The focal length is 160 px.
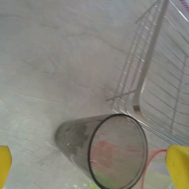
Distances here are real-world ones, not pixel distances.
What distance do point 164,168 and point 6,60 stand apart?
443 millimetres

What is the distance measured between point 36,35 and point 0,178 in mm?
249

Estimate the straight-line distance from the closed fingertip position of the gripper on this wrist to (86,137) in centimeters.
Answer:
6.7

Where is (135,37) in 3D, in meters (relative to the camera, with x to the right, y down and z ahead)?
(0.106, -0.150, 0.410)

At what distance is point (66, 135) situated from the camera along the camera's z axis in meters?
0.218

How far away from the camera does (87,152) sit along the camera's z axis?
5.77 inches

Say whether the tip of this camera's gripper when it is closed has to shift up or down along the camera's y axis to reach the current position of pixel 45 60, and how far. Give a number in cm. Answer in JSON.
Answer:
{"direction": "up", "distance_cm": 9.6}

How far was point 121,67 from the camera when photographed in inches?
14.59

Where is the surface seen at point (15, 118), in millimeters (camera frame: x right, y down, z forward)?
(-126, 38, 238)

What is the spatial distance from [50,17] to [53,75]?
112 millimetres

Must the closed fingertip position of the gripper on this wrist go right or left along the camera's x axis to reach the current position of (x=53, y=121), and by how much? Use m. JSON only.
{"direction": "left", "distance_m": 0.068}

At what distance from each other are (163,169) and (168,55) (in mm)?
324

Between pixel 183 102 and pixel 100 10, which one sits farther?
pixel 183 102

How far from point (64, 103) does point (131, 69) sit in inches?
7.74

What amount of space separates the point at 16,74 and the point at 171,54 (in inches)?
17.62

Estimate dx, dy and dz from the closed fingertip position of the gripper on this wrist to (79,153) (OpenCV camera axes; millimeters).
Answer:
(-13, 29, 73)

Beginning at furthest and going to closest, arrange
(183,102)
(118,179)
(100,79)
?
(183,102), (100,79), (118,179)

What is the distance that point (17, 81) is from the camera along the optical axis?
246 millimetres

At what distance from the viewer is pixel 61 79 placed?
11.29 inches

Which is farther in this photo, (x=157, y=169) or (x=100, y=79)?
(x=157, y=169)

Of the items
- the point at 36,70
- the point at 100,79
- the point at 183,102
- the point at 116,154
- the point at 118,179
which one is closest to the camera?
the point at 118,179

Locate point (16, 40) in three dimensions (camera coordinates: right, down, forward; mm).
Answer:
(-132, -91, 252)

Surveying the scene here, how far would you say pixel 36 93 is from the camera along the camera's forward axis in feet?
0.854

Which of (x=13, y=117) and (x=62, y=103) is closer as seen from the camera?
(x=13, y=117)

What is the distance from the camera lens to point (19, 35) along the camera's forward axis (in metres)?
0.256

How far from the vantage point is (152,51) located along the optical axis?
262mm

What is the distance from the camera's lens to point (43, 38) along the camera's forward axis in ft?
0.909
